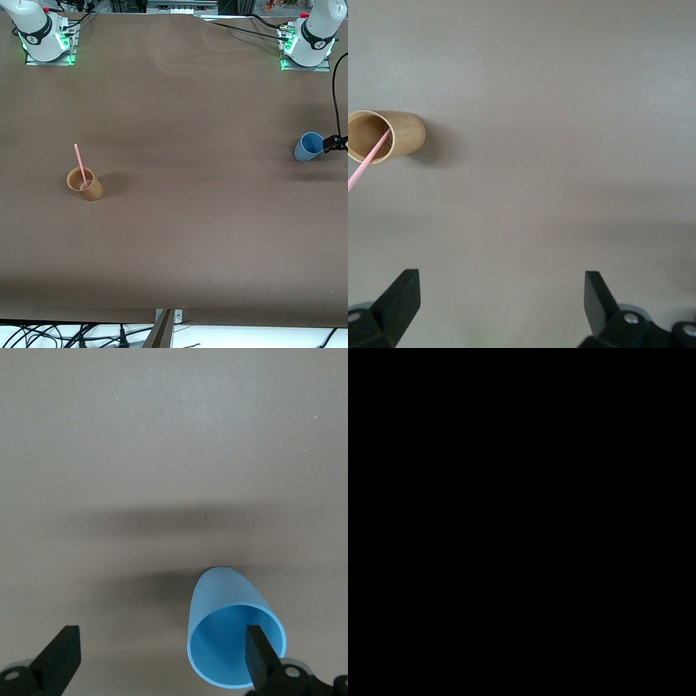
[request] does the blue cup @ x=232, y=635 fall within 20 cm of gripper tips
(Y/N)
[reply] Y
